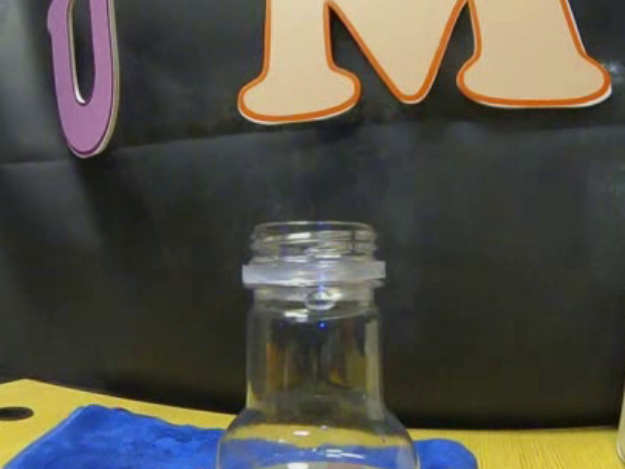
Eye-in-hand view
Given point (440, 370) and the blue cloth @ (93, 460), return the one closer to the camera. Answer in a sentence. Between point (440, 370) and the blue cloth @ (93, 460), the one that comes first in depth is the blue cloth @ (93, 460).
Is point (543, 10) located more distant from the camera compared to point (42, 318)? Reply YES or NO. NO
Which one's further back, point (36, 161) or point (370, 376)? Answer in a sentence. Between point (36, 161) and point (370, 376), the more distant from the lens is point (36, 161).
